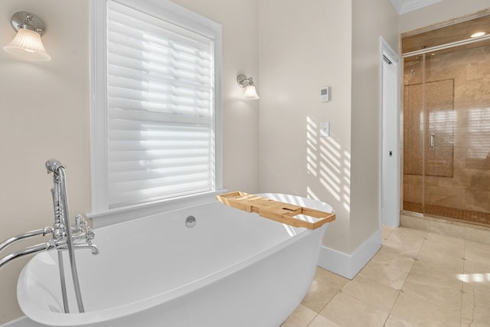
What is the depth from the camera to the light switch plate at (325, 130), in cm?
202.9
